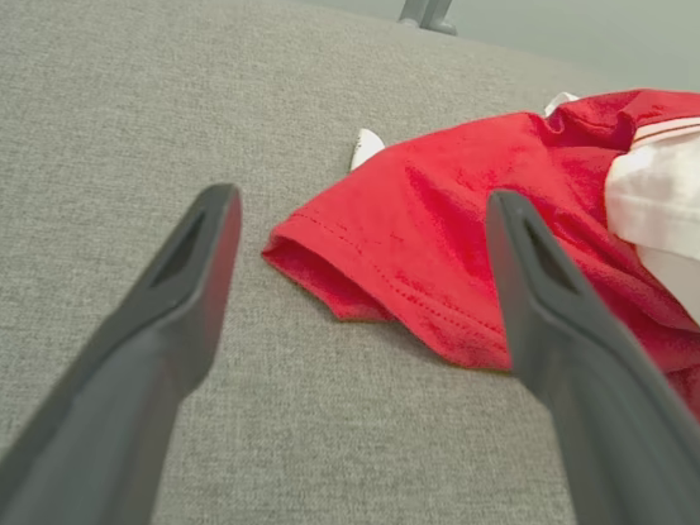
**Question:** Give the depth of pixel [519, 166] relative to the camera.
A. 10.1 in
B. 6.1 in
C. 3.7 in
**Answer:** A. 10.1 in

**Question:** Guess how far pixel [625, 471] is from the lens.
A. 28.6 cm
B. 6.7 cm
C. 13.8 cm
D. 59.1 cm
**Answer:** B. 6.7 cm

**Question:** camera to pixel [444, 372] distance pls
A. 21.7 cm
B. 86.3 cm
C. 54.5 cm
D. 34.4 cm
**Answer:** A. 21.7 cm

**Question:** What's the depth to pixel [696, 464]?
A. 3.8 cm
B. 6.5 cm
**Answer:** B. 6.5 cm

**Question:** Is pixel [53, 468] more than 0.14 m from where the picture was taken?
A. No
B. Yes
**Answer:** A. No

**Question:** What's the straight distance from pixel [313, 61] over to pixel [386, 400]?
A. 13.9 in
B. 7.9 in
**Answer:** B. 7.9 in

